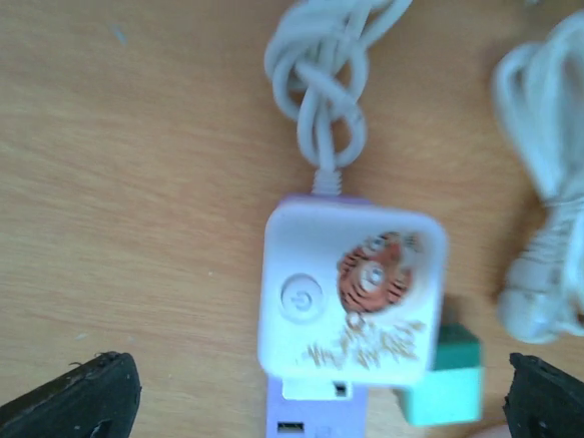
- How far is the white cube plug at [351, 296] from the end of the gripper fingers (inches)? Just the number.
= 1.2
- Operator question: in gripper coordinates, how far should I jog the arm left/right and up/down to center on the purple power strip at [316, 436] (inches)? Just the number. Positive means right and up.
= -0.1, -3.9
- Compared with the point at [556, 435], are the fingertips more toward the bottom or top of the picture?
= top
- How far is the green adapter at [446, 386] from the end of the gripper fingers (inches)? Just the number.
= 5.0
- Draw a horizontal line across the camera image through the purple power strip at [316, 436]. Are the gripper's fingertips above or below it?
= above
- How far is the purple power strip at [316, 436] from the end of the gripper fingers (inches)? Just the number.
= 4.6
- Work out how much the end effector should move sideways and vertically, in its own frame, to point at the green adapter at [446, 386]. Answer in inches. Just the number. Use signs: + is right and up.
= 2.5, -3.2
